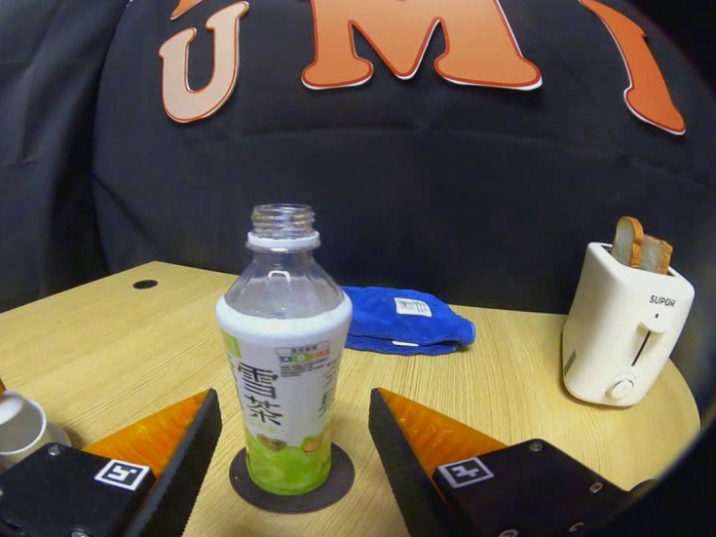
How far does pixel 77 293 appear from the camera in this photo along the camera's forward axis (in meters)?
0.45

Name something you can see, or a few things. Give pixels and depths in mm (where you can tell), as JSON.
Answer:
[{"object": "wooden table", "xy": [104, 343], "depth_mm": 310}, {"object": "white teacup", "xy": [8, 428]}, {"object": "folded blue towel", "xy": [406, 318], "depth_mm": 396}, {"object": "uncapped water bottle", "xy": [286, 381]}, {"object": "dark round coaster", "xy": [336, 487], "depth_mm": 170}, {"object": "white toaster", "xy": [624, 333]}]

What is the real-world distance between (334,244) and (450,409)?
1.092 ft

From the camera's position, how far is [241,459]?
0.597ft

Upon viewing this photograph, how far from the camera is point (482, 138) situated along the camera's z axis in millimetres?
355

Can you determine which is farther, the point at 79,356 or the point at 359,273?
the point at 359,273

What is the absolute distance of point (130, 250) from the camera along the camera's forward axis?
73.5 cm

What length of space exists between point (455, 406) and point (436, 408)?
20 mm

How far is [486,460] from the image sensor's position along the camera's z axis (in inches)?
2.88

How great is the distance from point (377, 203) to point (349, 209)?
4.7cm

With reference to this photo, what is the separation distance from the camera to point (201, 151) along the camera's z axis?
0.52 metres

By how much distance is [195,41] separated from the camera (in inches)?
17.40

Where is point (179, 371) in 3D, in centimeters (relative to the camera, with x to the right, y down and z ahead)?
(-19.3, 13.5, 29.0)

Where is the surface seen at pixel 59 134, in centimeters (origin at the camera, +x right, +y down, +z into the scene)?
(-83.1, -45.8, 50.0)

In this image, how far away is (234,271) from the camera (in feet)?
1.97

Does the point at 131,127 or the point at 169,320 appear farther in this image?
the point at 131,127

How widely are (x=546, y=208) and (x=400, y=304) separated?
0.26 metres

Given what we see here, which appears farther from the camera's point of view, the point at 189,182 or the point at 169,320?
the point at 189,182
